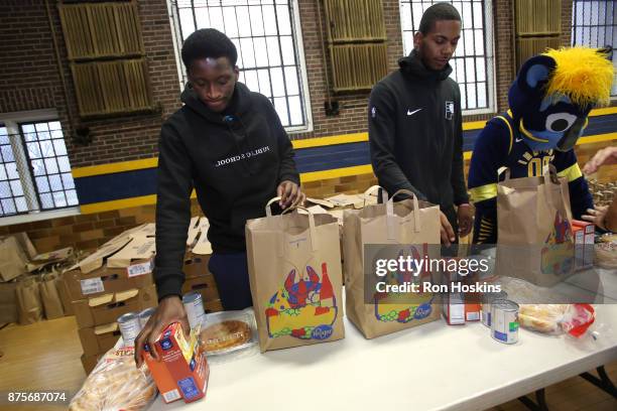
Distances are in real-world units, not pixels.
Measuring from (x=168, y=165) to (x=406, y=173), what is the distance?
3.11 feet

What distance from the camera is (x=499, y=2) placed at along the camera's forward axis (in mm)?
5207

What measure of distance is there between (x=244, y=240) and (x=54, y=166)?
13.7 feet

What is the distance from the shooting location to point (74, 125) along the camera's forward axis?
401 centimetres

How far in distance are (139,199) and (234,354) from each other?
3.73 m

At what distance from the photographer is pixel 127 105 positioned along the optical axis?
4066mm

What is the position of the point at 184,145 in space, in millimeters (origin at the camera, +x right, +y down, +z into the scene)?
(-402, -195, 1165)

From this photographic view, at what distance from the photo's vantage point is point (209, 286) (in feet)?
8.93

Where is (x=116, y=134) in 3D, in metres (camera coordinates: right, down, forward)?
(-2.22, -0.82, 4.13)

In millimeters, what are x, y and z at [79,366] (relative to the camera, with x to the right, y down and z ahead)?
(-1768, 1240, 2760)

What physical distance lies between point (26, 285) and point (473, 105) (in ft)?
20.3

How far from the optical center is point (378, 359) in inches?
36.2

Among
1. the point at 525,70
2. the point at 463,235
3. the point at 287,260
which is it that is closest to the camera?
the point at 287,260

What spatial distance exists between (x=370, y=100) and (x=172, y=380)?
1234 millimetres

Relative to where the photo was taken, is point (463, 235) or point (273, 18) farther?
point (273, 18)

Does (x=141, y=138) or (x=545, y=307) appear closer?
(x=545, y=307)

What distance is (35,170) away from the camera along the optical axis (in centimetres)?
429

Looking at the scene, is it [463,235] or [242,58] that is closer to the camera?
[463,235]

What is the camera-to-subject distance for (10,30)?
3807mm

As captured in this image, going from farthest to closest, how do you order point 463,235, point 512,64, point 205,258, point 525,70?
point 512,64
point 205,258
point 463,235
point 525,70

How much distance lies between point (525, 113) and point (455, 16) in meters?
0.46

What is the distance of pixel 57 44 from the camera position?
12.7ft

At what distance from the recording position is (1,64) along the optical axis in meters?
3.84
